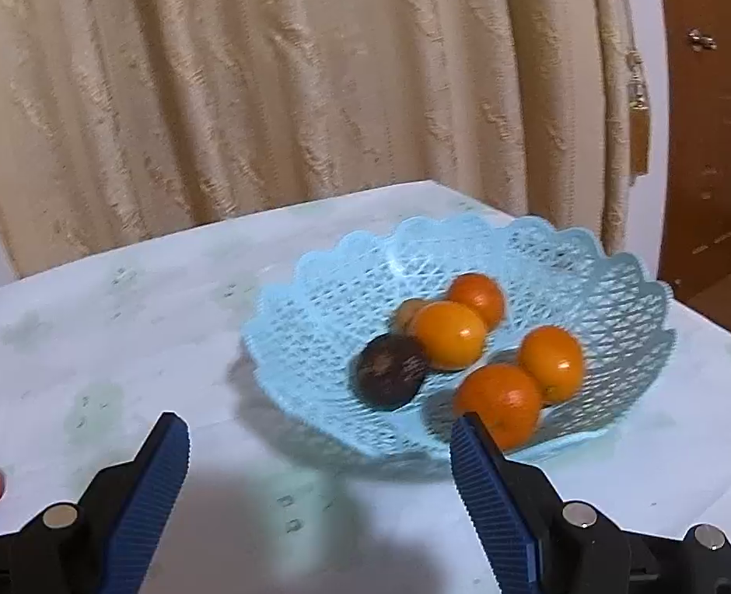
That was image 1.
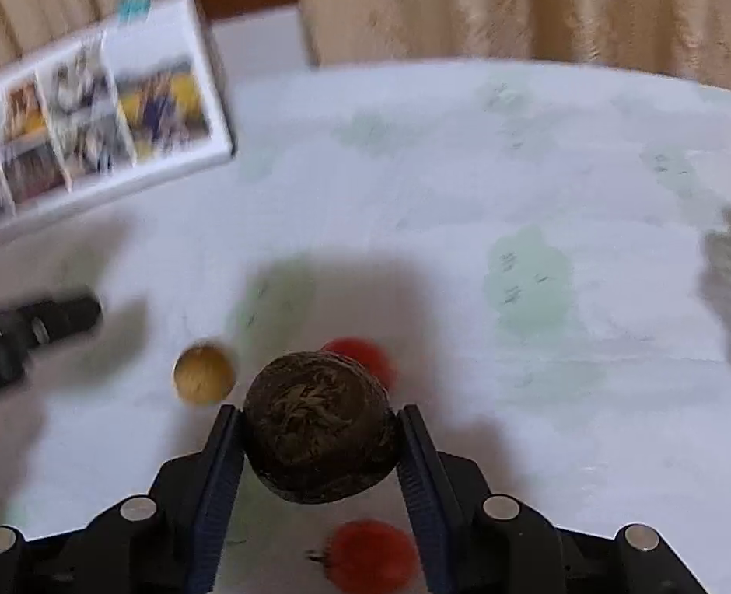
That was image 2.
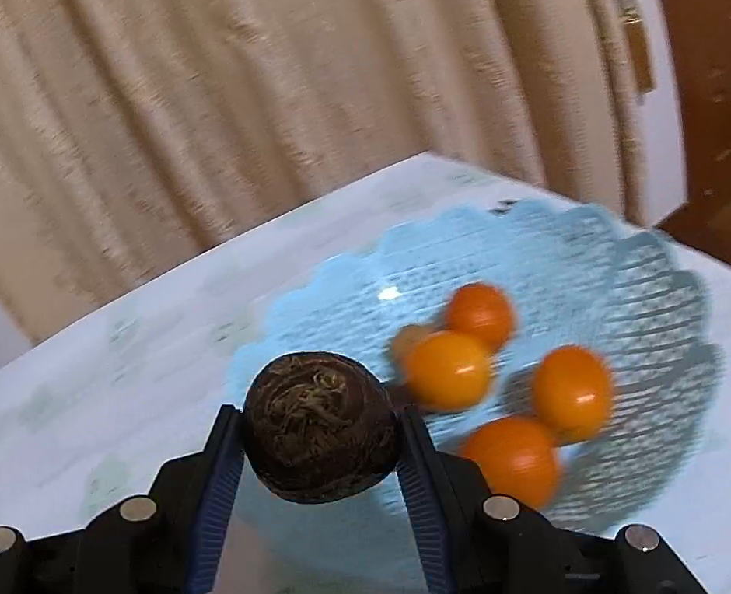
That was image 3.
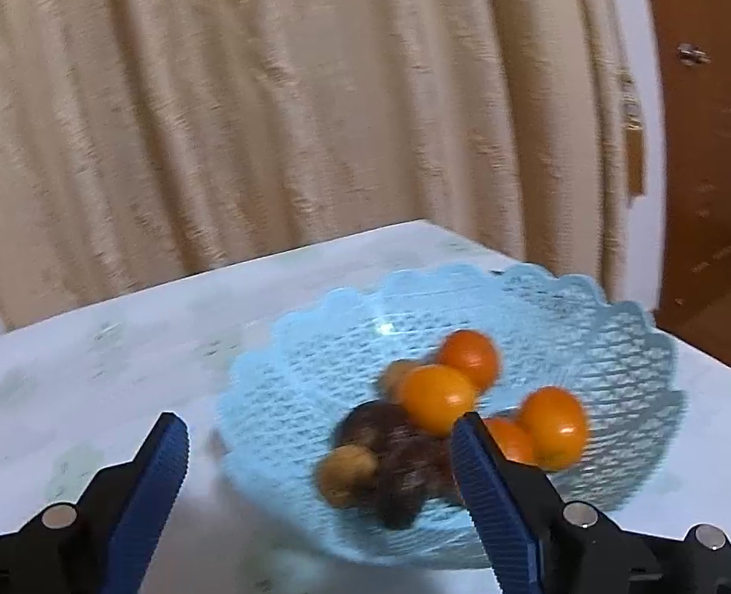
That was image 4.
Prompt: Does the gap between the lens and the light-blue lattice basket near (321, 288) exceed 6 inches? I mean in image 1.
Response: Yes.

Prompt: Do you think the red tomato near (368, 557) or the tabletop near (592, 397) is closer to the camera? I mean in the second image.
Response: The red tomato.

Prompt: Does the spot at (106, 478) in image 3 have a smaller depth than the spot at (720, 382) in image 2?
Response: No.

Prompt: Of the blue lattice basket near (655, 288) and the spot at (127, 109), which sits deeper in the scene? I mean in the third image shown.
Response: The spot at (127, 109).

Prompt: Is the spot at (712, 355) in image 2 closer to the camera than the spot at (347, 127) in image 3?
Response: Yes.

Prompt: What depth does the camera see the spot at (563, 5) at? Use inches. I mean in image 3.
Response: Roughly 26.7 inches.

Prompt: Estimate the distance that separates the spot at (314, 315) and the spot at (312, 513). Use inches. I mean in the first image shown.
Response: Roughly 4.8 inches.

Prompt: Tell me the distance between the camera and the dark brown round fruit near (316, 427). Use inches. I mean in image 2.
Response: Roughly 4.3 inches.

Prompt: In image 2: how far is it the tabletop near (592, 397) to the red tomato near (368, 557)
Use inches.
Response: Roughly 4.1 inches.

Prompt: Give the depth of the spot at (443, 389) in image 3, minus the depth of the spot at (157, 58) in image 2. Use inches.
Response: -4.5 inches.

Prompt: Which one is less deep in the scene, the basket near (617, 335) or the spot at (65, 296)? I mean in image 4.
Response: The basket near (617, 335).

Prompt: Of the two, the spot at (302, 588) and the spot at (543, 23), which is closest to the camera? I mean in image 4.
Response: The spot at (302, 588).

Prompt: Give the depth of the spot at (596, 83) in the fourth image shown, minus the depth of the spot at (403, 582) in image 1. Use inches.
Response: 25.0 inches.

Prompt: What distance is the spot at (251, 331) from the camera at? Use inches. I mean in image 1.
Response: Roughly 9.0 inches.

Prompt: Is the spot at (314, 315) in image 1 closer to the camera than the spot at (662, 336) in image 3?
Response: No.

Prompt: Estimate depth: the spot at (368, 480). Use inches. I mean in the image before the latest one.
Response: Roughly 4.4 inches.

